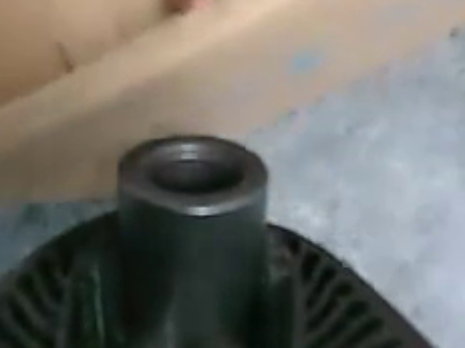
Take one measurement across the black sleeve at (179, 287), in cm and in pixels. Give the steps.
Actual size ≈ 2.0 cm
Opposite edges: (121, 287), (276, 287)
Size in pixels = 276 - 121 = 155 px
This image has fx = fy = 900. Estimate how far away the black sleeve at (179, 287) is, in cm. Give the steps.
Distance from the camera = focal length * actual size / size in pixels = 900 * 2.0 / 155 = 11.6 cm
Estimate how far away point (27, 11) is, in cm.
16.1
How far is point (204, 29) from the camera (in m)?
0.101
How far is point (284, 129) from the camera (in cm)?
15.0
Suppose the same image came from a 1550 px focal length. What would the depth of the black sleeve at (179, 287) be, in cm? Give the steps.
Distance from the camera = focal length * actual size / size in pixels = 1550 * 2.0 / 155 = 20.0 cm
